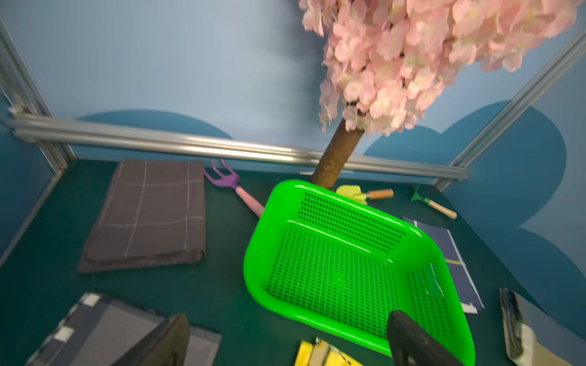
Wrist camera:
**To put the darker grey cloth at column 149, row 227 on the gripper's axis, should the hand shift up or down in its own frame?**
down

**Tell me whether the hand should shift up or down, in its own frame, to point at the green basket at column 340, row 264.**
down

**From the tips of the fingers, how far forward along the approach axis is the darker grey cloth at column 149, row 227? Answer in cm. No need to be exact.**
23

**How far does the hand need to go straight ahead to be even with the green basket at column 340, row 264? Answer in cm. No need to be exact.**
25

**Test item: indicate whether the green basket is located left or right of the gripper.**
right

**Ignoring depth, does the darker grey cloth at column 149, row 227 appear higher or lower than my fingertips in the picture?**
higher

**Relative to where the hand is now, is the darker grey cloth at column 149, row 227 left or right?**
left

